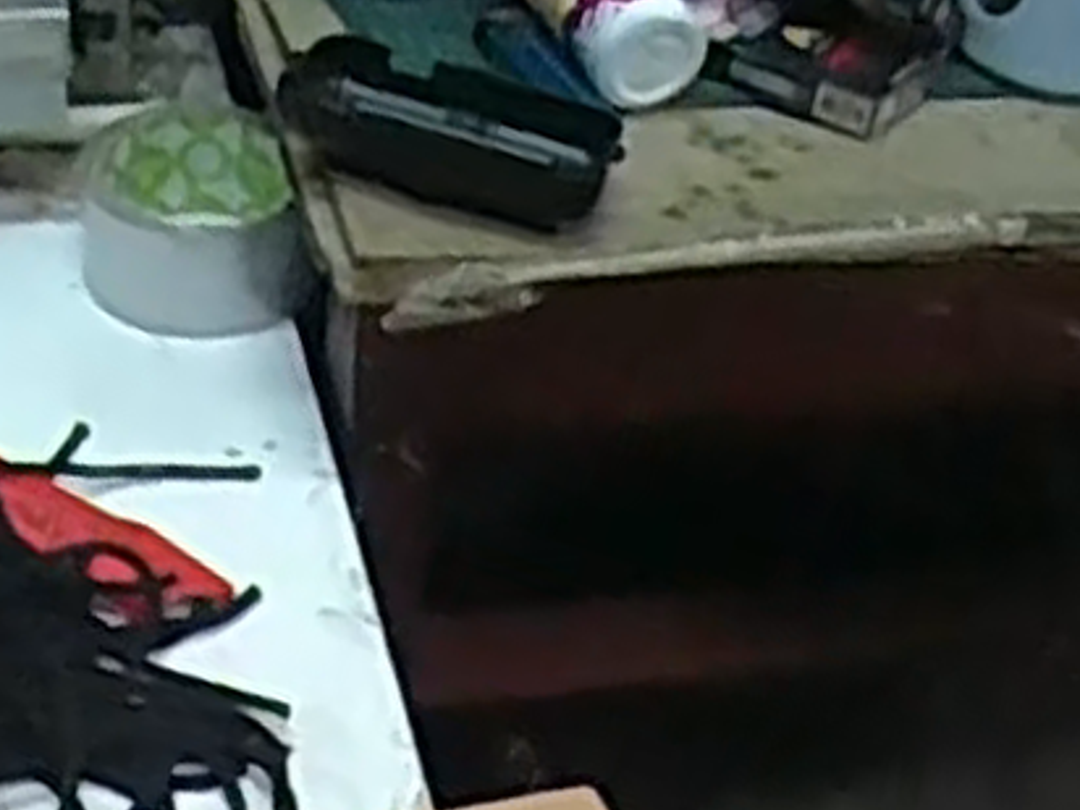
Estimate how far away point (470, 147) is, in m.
0.624
